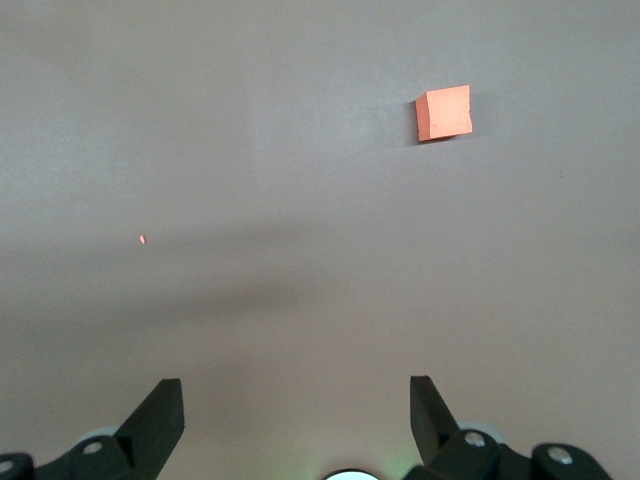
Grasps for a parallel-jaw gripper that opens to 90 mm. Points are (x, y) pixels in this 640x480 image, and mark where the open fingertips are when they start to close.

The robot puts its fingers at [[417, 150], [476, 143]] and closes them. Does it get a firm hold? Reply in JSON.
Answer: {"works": false, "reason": "slips"}

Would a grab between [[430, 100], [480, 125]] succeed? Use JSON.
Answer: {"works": false, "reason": "finger_hits_object"}

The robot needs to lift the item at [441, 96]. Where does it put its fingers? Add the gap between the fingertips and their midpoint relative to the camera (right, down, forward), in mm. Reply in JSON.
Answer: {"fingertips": [[434, 84], [443, 146]], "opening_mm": 88, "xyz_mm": [169, -183, 559]}

